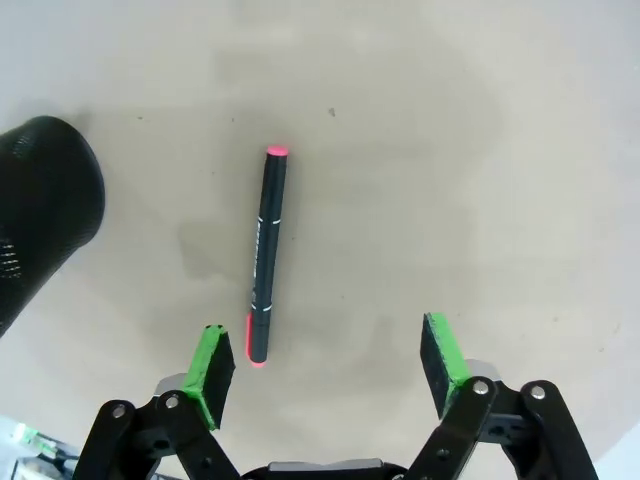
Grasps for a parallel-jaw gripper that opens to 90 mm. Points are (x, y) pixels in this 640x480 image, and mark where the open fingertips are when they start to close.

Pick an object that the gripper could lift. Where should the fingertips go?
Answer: [[232, 264], [296, 274]]

